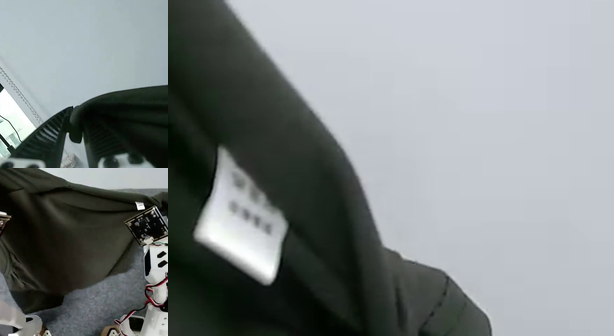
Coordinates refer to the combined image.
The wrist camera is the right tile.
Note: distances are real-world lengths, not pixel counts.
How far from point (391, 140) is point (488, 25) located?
0.401 ft

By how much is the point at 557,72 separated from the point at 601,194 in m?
0.106

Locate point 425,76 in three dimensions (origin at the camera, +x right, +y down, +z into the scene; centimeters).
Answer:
(2.8, -7.4, 50.9)

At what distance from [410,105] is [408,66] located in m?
0.032

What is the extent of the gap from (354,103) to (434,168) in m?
0.088

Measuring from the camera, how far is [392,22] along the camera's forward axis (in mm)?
504

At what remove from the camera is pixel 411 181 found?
539 mm

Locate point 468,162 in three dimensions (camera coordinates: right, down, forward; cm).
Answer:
(6.7, -0.5, 52.5)

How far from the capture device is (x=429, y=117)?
516 millimetres

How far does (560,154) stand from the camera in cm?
50.9

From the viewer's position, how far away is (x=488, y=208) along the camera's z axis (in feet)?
1.757

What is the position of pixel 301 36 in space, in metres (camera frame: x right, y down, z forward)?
(-0.072, -0.106, 0.516)

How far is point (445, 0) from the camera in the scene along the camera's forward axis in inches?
19.99

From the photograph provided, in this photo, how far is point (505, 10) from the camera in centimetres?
49.4

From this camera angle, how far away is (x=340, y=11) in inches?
19.87

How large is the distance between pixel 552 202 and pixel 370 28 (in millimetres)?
210

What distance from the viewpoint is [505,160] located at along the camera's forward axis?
52.0 centimetres

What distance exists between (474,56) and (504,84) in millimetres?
33
